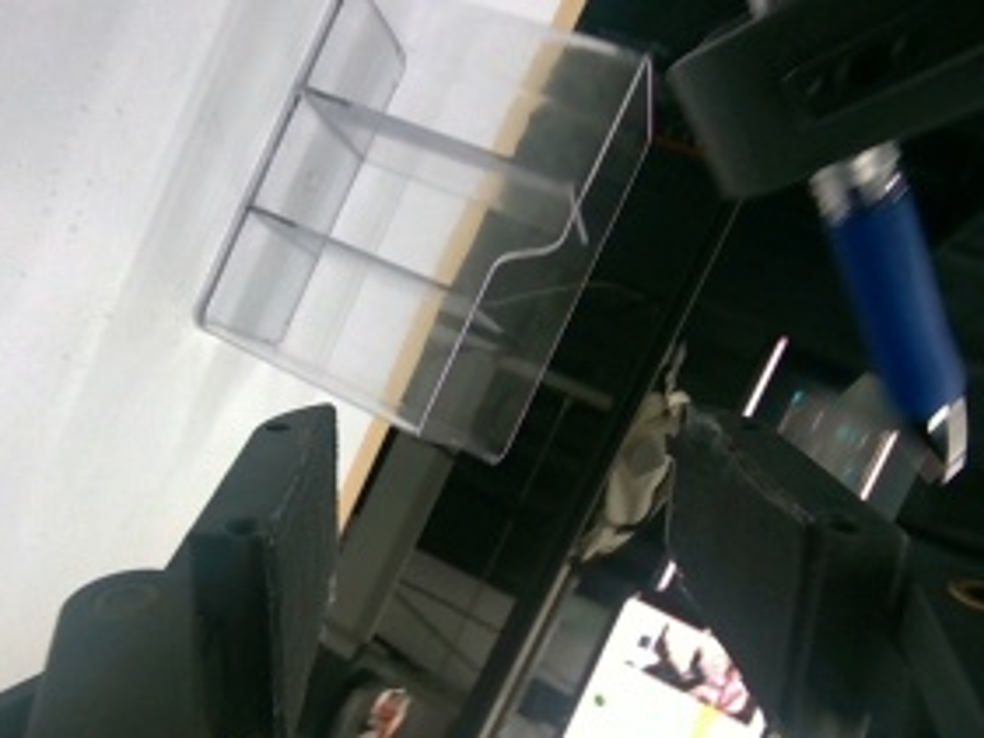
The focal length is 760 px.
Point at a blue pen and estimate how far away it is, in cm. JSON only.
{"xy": [866, 211], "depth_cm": 12.3}
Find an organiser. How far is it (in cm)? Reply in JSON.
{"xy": [456, 152], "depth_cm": 22.3}
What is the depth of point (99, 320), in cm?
21.0
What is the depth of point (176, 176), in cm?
21.2
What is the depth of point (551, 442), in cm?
163.8
